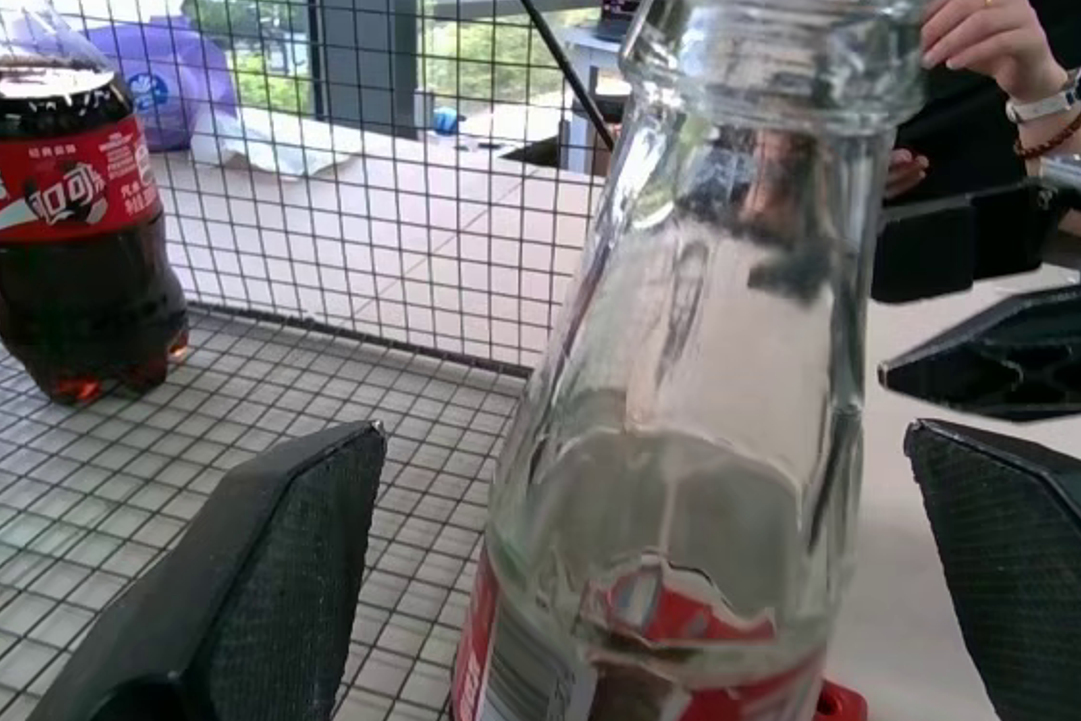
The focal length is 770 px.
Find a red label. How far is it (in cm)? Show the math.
Position in the image: (81, 184)
Opposite edges: (50, 140), (64, 237)
Apparent size = √((64 - 50)² + (237 - 140)²) = 98 px
Physical size ≈ 3.0 cm
Depth = focal length · physical size / apparent size = 770 · 3.0 / 98 = 23.6 cm
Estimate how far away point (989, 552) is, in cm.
8.1
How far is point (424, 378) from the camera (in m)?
0.323
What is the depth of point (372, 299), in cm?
37.5
